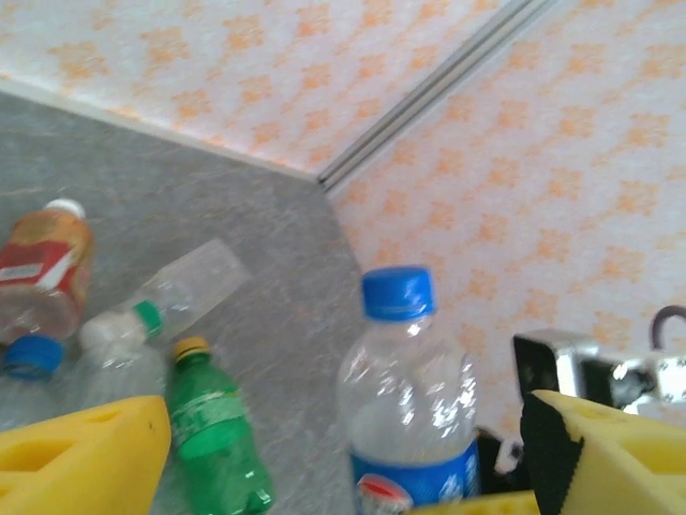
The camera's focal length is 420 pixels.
Question: Numbering the items starting from the image's right edge, which gets number 1, the green Sprite bottle near (225, 472) or the blue label near (387, 488)?
Answer: the blue label

Question: If the wrist camera rolled 180 degrees about its lens axis, on which side of the green Sprite bottle near (225, 472) would the white cap near (68, 204) appear, right or left?
Answer: right

Question: Would moving the white cap near (68, 204) leftward in the camera view bring it horizontally closer to the blue label near (387, 488)?
Answer: no

Question: If the photo were flipped upside down, which of the white cap near (68, 204) or the green Sprite bottle near (225, 472) would end up nearer the top edge?
Answer: the green Sprite bottle

Question: If a depth map placed the blue label near (387, 488) at the distance where the green-printed label near (212, 408) really is, would the mapped distance for the blue label near (387, 488) be too low or too high?
Answer: too high

